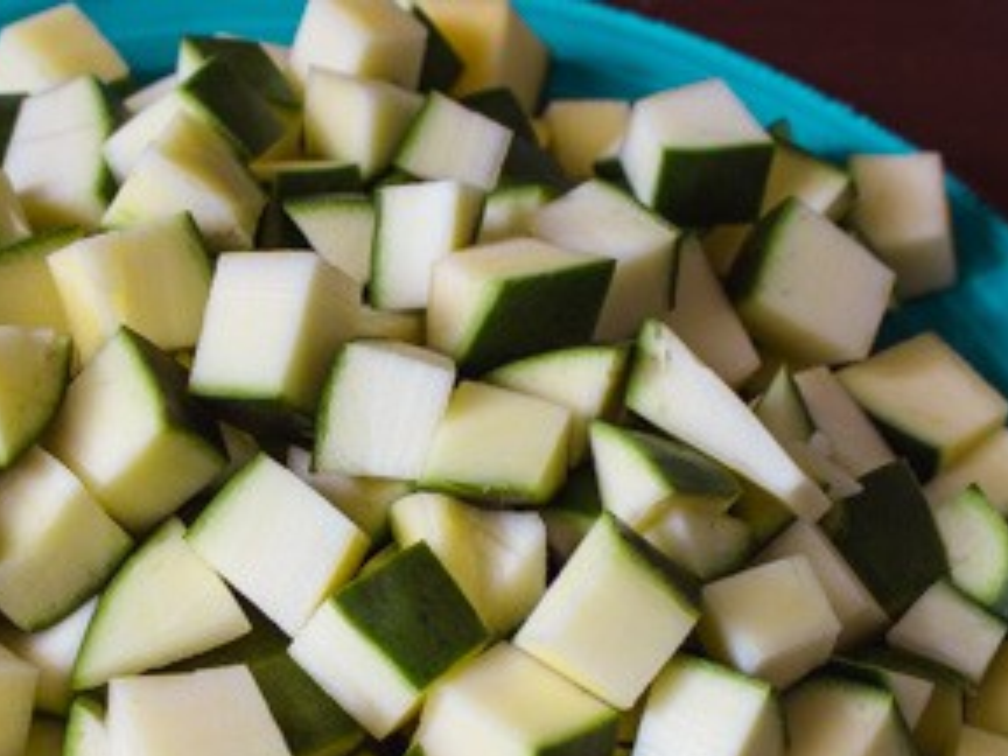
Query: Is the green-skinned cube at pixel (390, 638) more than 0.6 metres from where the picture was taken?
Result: No.
